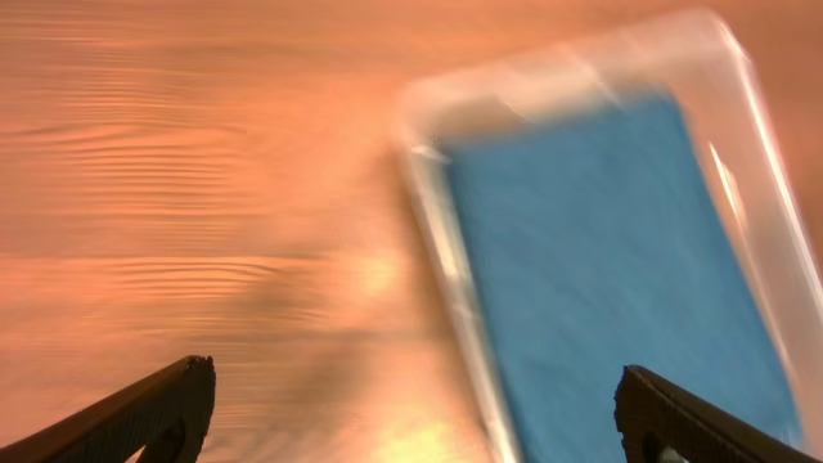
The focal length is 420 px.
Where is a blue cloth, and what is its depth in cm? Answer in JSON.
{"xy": [612, 290], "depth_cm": 32.6}
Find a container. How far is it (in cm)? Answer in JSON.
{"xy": [678, 52], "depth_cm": 46.7}
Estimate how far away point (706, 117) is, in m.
0.465
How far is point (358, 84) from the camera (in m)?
0.417
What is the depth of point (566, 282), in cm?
32.5
